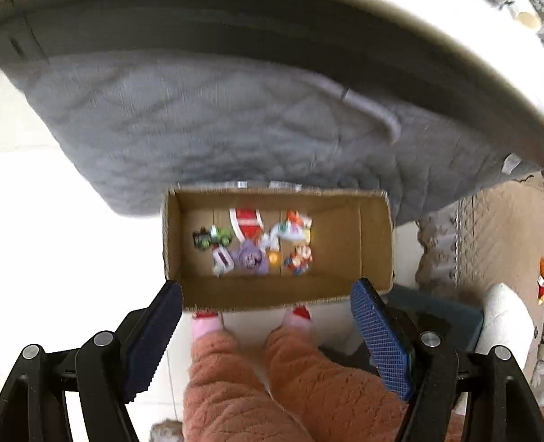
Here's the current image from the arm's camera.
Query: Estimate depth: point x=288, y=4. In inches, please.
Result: around 3.8 in
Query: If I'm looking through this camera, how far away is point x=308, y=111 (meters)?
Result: around 0.218 m
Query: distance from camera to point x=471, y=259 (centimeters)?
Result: around 71.7 cm
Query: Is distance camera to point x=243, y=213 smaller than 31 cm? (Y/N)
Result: N
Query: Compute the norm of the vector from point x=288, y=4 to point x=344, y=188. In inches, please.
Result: around 17.7 in
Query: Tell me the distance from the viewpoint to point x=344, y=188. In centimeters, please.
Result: around 52.4 cm
